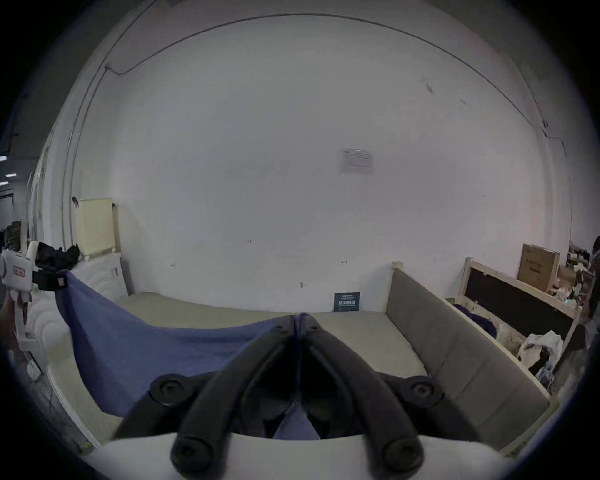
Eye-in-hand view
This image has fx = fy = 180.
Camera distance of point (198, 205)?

Roughly 1039 millimeters from the viewpoint.

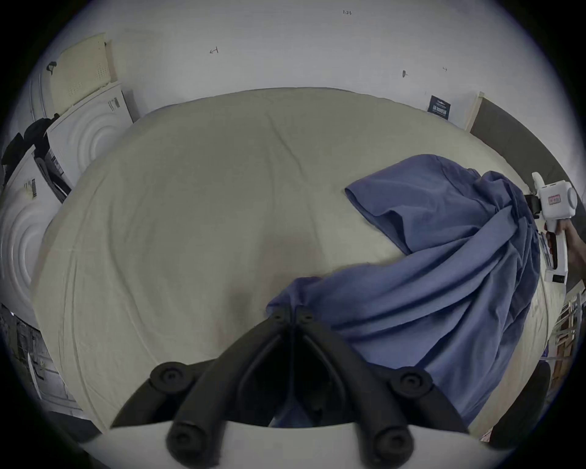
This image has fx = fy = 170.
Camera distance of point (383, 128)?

Roughly 310 millimeters from the viewpoint.

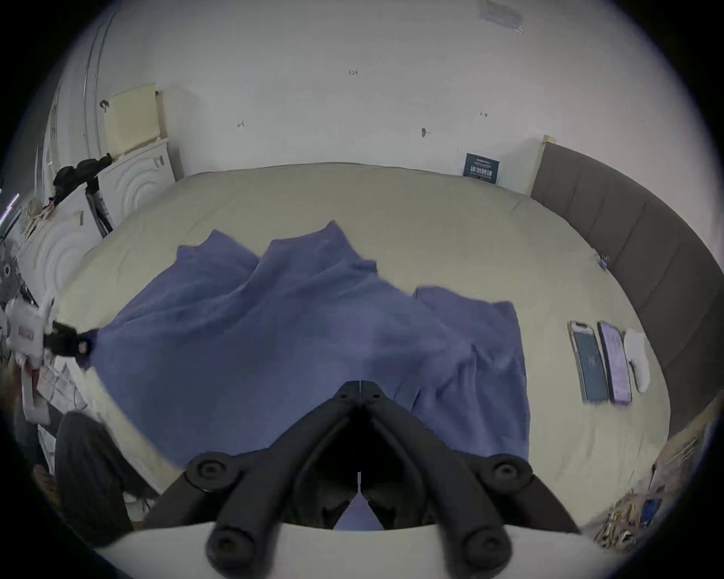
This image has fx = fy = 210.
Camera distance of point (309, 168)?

Roughly 825 millimeters from the viewpoint.

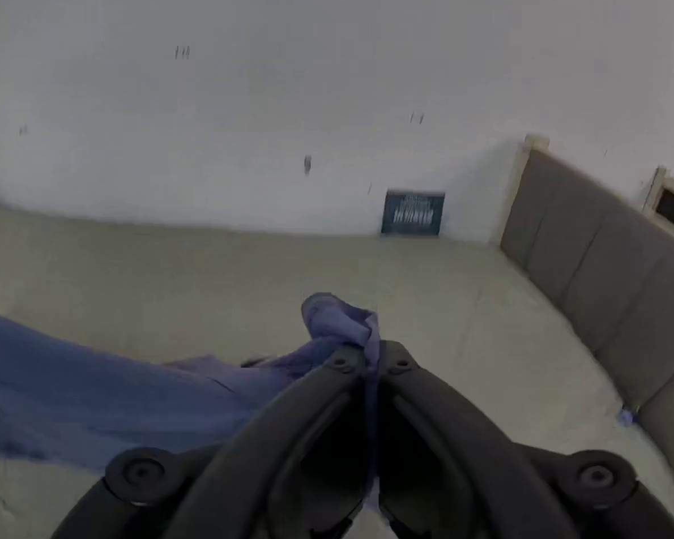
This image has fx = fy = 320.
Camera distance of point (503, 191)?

Roughly 837 millimeters from the viewpoint.

